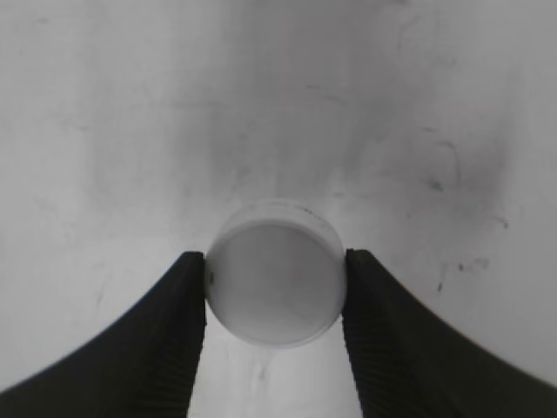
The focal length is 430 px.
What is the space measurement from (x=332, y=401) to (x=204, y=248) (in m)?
0.081

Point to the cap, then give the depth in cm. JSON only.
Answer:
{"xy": [274, 282], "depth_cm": 10.9}

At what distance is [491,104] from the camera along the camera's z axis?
0.478 ft

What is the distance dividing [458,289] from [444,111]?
6.7 cm

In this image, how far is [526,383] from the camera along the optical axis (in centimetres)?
6.3

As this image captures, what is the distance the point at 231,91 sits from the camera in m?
0.145

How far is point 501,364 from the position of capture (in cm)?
6.9

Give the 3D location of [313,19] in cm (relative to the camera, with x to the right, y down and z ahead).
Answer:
(1.1, -5.6, 14.0)

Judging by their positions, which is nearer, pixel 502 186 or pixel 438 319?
pixel 438 319

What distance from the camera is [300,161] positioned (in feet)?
0.492

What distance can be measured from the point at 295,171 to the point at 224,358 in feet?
0.259

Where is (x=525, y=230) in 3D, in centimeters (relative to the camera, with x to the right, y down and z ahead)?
(8.8, 1.3, 15.6)

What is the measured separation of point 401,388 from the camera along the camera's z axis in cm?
7.3

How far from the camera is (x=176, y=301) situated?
9.0cm

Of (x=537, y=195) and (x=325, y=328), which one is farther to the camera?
(x=537, y=195)

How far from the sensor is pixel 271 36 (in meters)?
0.141

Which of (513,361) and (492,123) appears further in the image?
(513,361)

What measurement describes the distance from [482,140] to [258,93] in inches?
3.11
